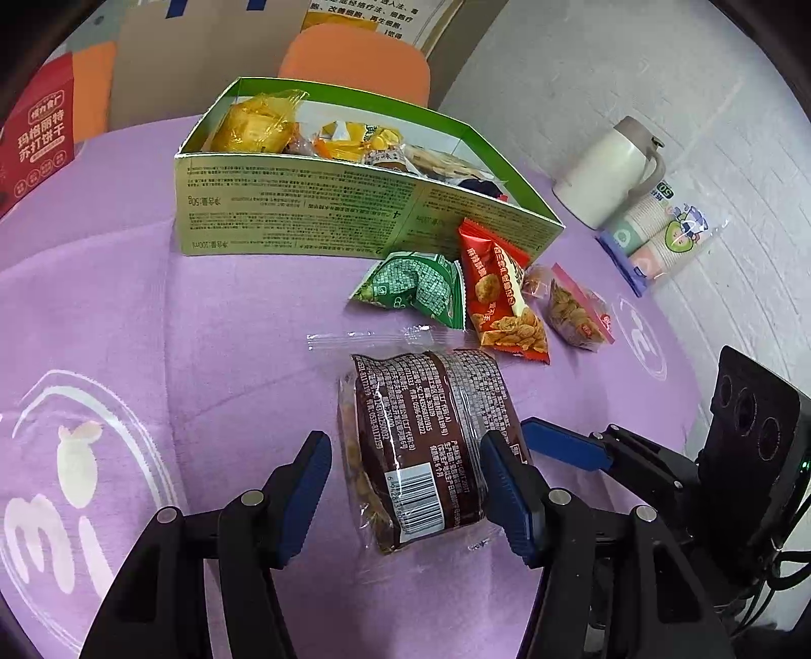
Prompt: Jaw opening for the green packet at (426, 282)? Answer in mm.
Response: Best guess: 30 millimeters.

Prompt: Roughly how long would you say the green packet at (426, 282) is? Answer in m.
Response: I'd say 0.054 meters.

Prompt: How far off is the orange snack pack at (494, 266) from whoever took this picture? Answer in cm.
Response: It's roughly 18.2 centimeters from the lens.

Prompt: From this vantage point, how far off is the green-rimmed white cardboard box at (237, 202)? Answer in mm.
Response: I'd estimate 127 millimeters.

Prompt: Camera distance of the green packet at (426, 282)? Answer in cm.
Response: Looks like 15.9 centimeters.

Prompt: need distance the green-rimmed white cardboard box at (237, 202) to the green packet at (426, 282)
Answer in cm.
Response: Estimated: 10.8 centimeters.

